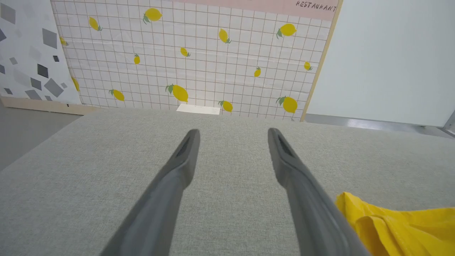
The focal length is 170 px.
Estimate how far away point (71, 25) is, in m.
0.766
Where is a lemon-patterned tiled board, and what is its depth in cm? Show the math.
Pixel: (160, 54)
Edges: (64, 49), (317, 66)
Span in pixels = sqrt((317 - 64)**2 + (66 - 49)**2) = 254 px
Real span ~ 125.1 cm
Depth = focal length * real span / span in pixels = 170 * 125.1 / 254 = 83.7 cm
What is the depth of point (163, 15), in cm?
74.2
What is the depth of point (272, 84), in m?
0.880
